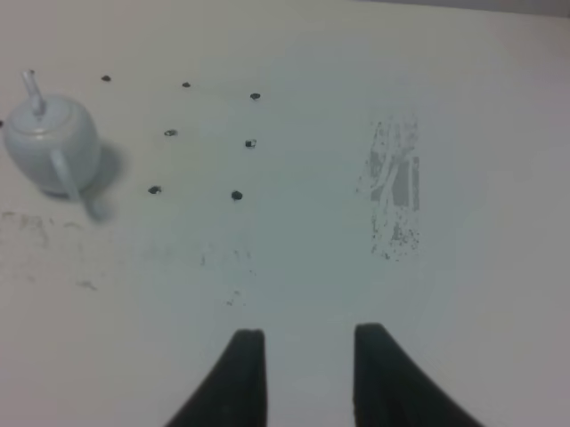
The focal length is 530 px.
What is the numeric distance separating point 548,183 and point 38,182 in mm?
433

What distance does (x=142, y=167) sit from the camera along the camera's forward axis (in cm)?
49.2

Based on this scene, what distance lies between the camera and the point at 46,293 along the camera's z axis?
1.338 feet

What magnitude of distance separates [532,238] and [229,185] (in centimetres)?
25.6

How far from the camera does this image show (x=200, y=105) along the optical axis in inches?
21.61

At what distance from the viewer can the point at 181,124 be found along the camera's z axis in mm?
530

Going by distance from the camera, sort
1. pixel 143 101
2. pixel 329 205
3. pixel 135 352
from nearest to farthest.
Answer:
pixel 135 352
pixel 329 205
pixel 143 101

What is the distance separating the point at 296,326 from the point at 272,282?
0.04 meters

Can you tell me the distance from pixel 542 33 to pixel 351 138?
294 millimetres

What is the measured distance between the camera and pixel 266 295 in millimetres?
404

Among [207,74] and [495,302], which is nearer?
[495,302]

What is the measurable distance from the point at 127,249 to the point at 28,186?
0.401 feet

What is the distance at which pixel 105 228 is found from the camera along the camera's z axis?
0.45 meters

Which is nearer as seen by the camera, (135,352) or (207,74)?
(135,352)

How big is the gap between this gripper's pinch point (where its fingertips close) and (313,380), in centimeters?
25.5

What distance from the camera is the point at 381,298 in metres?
0.40

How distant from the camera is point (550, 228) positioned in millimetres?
443

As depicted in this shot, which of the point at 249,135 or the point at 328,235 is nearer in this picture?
the point at 328,235

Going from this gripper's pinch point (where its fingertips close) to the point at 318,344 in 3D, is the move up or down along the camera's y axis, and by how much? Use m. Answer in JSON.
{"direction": "down", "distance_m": 0.059}

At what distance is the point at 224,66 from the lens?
592mm

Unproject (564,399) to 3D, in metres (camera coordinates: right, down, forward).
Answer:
(0.182, 0.118, 0.351)

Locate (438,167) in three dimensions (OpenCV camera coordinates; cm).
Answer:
(14.0, -4.5, 48.9)

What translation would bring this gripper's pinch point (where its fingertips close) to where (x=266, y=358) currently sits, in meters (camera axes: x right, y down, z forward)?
(-0.017, 0.067, 0.253)

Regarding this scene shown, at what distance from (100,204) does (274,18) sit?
1.095 feet

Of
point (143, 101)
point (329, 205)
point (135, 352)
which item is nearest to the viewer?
point (135, 352)

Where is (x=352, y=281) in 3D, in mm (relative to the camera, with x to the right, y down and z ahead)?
(52, 49, 411)

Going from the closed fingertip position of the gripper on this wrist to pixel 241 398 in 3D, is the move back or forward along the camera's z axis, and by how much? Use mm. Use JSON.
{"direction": "back", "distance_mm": 27}
